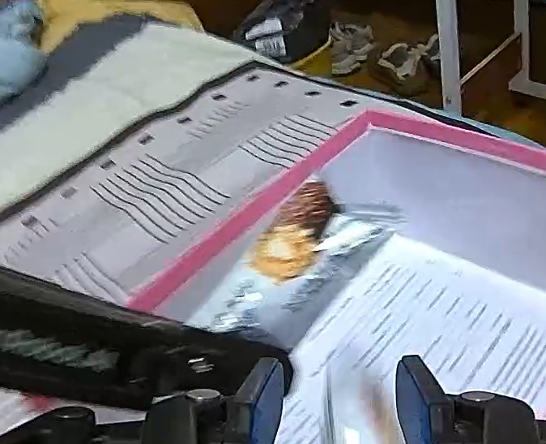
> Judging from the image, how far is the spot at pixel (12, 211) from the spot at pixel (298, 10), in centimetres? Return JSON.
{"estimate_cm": 76.7}
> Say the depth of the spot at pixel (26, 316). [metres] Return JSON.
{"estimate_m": 0.115}
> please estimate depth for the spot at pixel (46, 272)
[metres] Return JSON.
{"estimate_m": 0.518}
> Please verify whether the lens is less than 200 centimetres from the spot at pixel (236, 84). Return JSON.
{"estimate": true}
